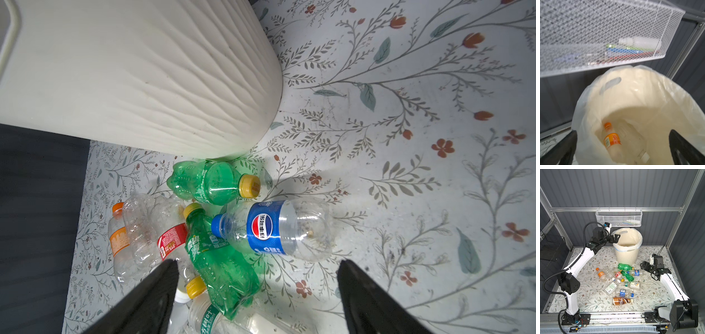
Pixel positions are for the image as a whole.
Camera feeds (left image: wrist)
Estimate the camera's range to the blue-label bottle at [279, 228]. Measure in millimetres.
195 millimetres
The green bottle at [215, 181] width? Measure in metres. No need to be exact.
0.06 metres
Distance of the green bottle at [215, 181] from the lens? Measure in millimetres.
261 millimetres
